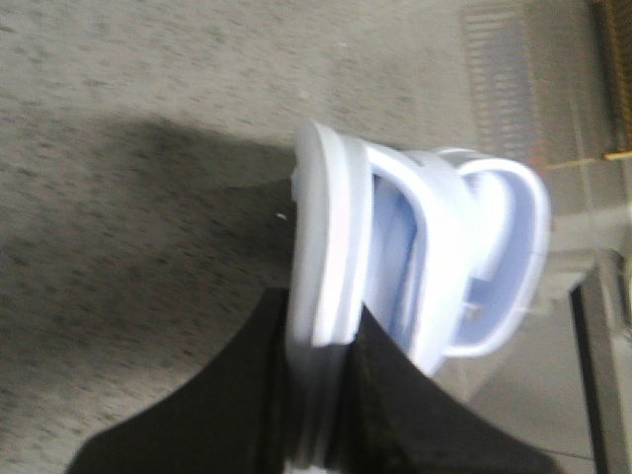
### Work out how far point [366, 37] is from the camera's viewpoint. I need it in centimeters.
The depth of point [366, 37] is 35.9 centimeters.

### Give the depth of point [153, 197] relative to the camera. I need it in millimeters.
Point [153, 197] sits 204 millimeters from the camera.

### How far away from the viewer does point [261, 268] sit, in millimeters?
Point [261, 268] sits 247 millimeters from the camera.

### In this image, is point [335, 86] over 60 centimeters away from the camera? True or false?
false

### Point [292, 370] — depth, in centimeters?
The distance from the camera to point [292, 370] is 10.0 centimeters.

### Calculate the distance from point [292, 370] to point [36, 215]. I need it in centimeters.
Measured point to point, point [292, 370] and point [36, 215] are 11.9 centimeters apart.

